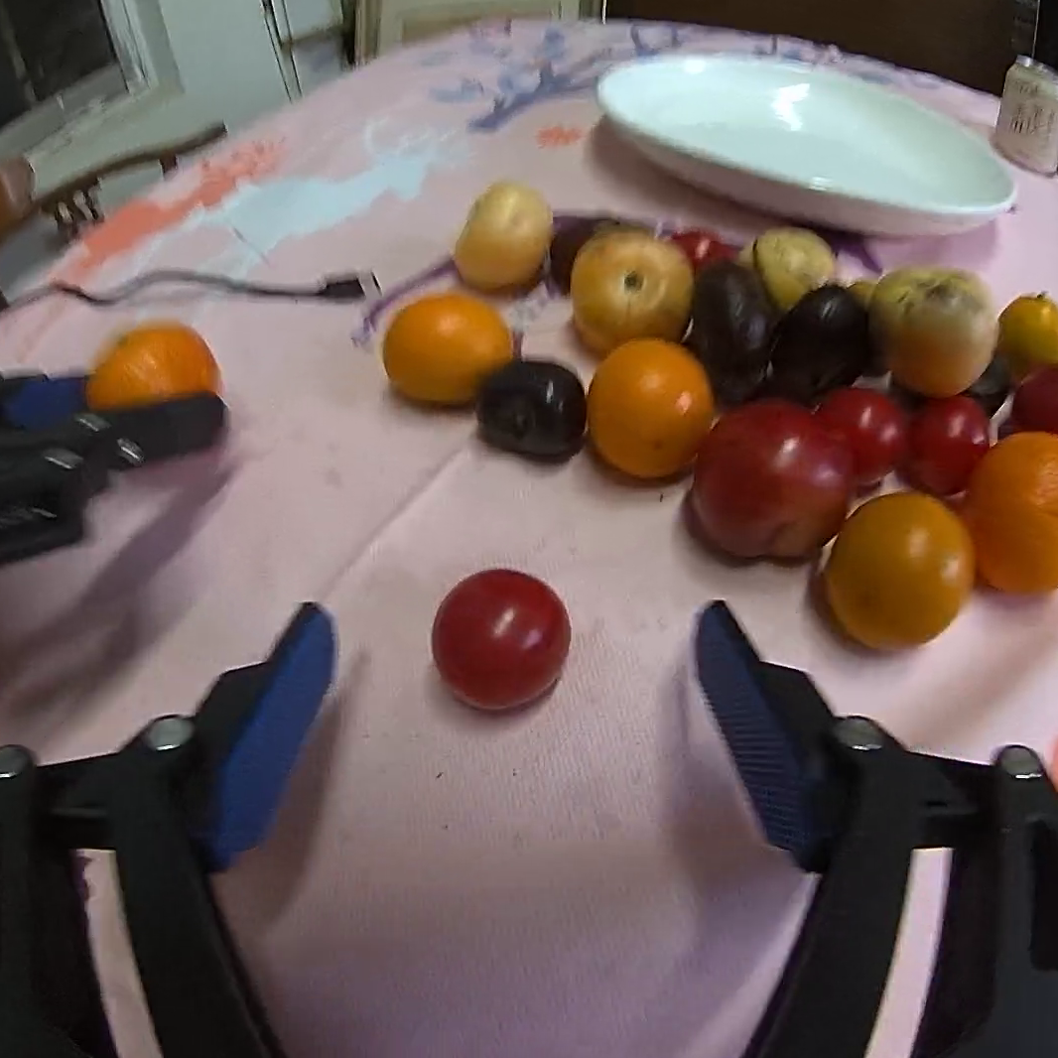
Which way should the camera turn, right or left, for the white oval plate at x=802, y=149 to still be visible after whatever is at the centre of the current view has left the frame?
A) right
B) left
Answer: A
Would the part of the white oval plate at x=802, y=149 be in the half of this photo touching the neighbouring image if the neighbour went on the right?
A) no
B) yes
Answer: B
